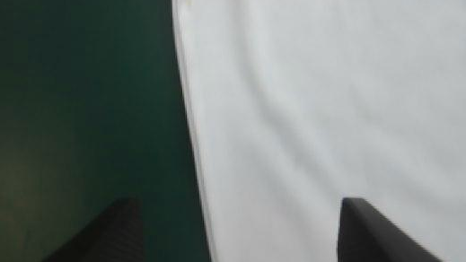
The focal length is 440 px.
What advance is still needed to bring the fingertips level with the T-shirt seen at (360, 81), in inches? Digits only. 4.8
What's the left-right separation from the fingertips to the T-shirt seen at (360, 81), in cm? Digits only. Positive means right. 6.3
